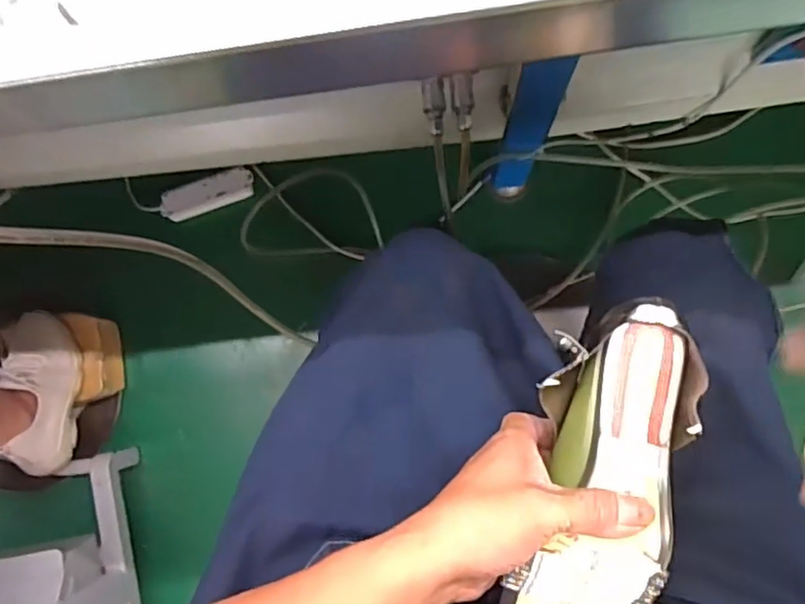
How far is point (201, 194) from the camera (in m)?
0.995
